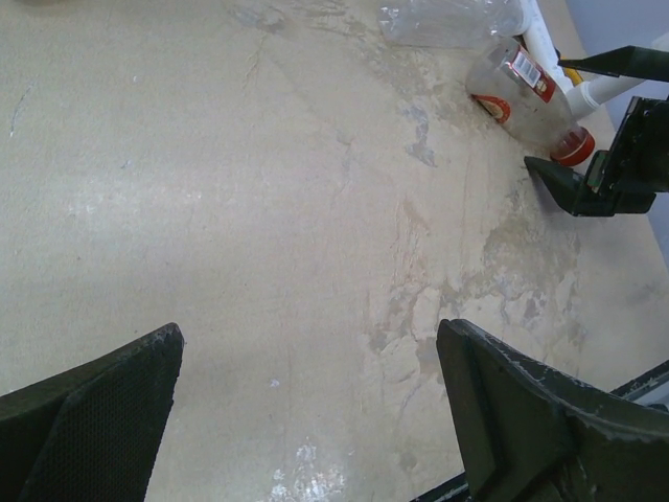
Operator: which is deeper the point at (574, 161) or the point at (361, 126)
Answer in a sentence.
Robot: Out of the point at (574, 161) and the point at (361, 126), the one further from the camera is the point at (574, 161).
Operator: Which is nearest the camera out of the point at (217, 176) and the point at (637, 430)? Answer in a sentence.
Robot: Of the point at (637, 430) and the point at (217, 176), the one nearer the lens is the point at (637, 430).
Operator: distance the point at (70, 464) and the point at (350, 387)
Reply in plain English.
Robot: Straight-line distance, the point at (70, 464) to the point at (350, 387): 225 mm.
